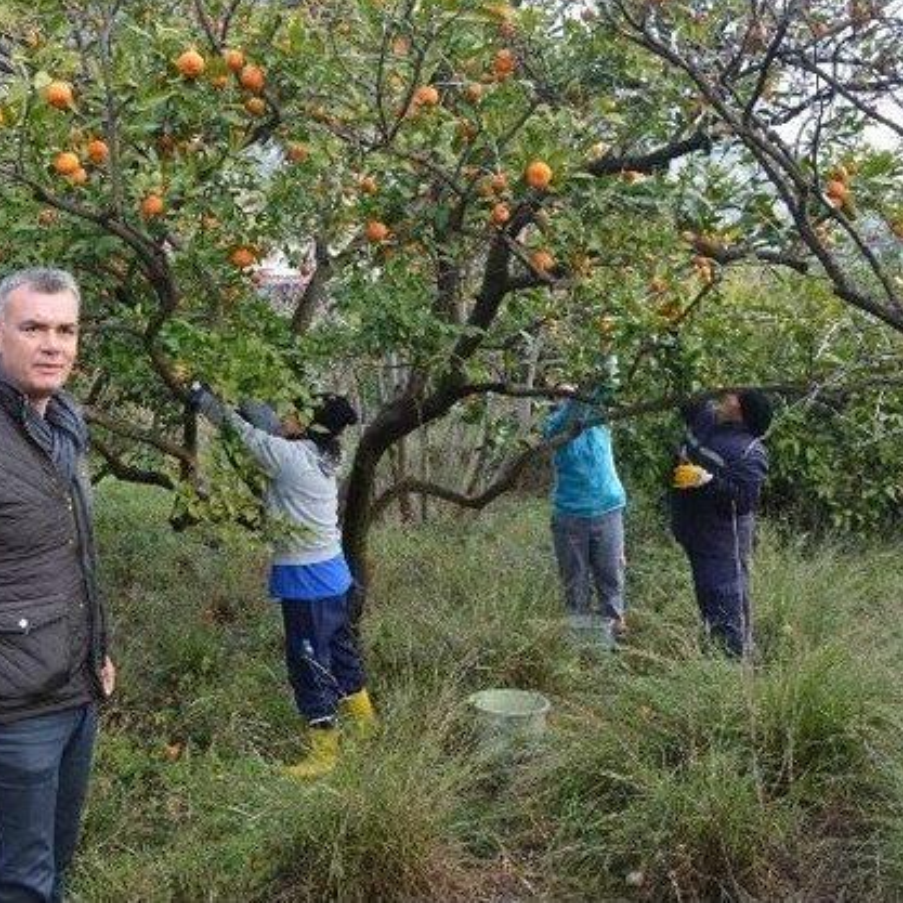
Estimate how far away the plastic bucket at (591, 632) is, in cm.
521.9
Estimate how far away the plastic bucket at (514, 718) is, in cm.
414.1
